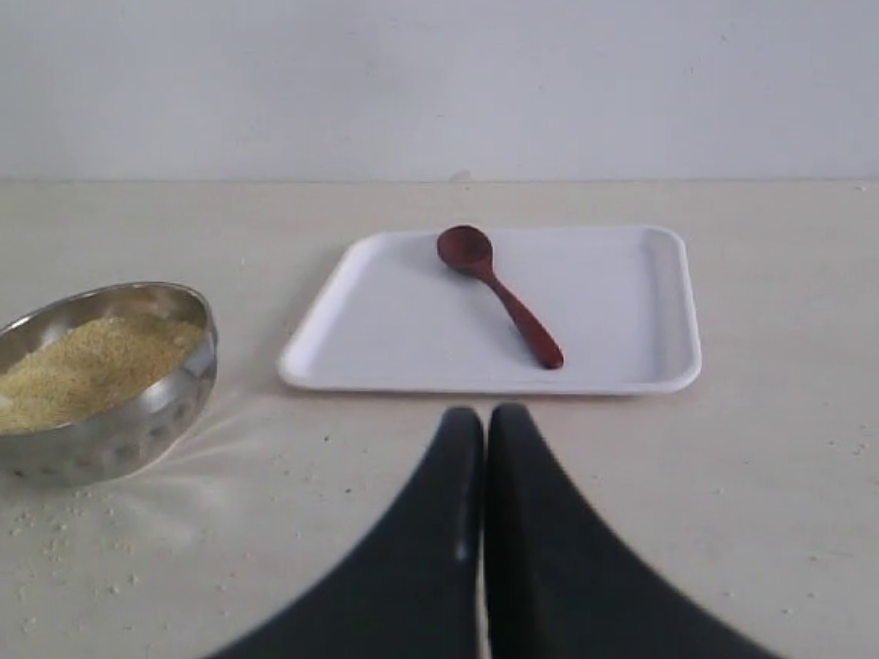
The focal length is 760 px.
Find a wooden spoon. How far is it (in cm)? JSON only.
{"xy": [464, 244], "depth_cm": 59.2}
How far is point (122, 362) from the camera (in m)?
0.46
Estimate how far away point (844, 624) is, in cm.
30.7
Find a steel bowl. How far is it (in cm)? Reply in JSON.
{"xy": [100, 447], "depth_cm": 37.7}
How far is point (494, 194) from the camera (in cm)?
69.0
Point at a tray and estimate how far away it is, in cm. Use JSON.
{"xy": [394, 324], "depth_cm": 52.4}
